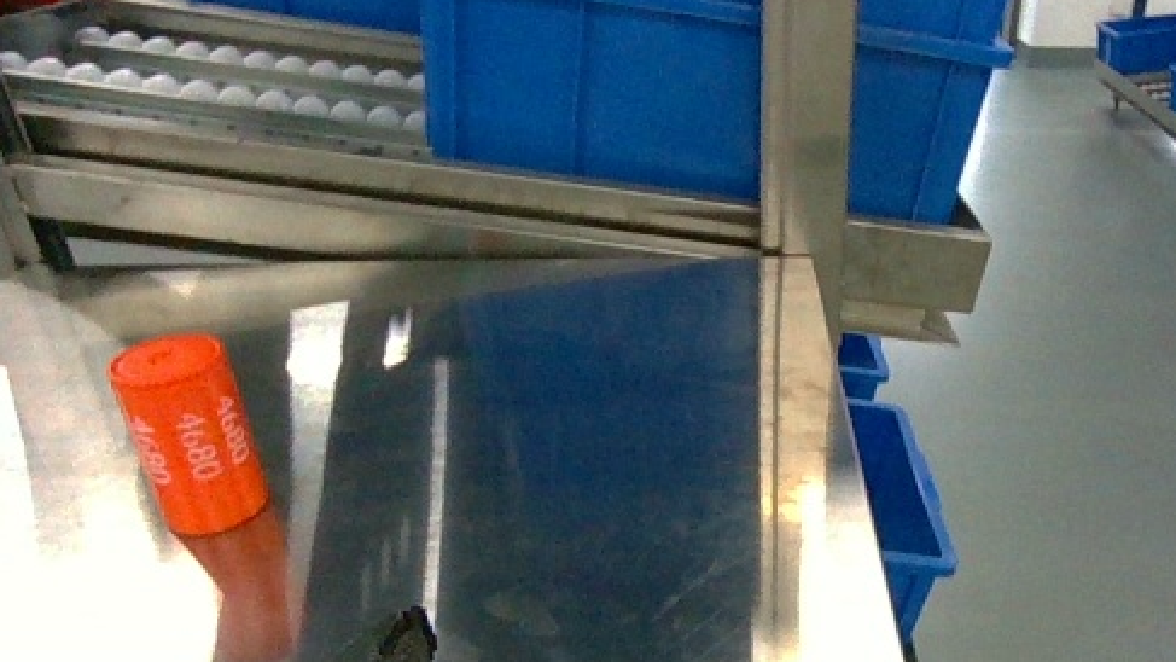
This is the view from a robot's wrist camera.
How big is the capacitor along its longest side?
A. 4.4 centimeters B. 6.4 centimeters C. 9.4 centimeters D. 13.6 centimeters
C.
